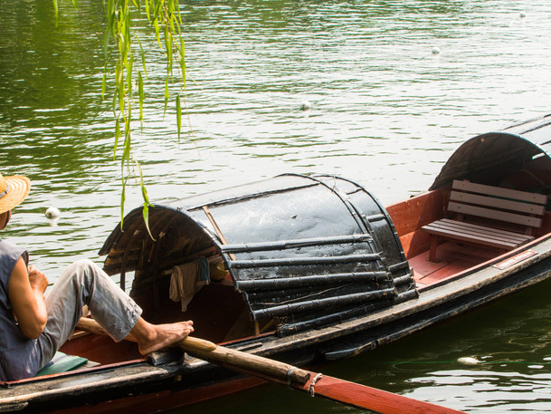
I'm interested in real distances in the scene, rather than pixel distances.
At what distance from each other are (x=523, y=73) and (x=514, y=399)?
38.5ft

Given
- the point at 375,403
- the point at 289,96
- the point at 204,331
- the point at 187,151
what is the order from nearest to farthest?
1. the point at 375,403
2. the point at 204,331
3. the point at 187,151
4. the point at 289,96

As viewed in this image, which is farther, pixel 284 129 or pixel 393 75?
pixel 393 75

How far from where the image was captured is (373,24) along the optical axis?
22.7 metres

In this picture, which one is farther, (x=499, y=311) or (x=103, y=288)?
(x=499, y=311)

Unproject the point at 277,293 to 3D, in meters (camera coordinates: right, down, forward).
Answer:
(0.01, 0.67, 6.49)

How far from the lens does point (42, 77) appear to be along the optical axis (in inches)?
705

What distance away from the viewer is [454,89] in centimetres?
1661

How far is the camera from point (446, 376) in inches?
285

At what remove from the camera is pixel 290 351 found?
650cm

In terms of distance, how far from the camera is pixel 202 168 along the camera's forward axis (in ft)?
40.9

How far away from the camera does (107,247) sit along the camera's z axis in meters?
7.05

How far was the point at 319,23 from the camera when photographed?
913 inches

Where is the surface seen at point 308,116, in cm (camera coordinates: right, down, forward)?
(59, -159, 1504)

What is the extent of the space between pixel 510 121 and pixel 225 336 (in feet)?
28.7

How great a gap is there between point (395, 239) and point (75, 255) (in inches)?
153

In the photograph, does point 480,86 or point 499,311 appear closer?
point 499,311

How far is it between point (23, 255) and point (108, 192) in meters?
6.36

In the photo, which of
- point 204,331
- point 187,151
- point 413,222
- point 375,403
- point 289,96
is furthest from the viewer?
point 289,96

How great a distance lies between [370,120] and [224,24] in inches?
377

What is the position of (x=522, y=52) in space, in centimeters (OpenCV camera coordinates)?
(547, -340, 1913)

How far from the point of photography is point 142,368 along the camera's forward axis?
5.83m

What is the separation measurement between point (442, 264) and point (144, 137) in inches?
255
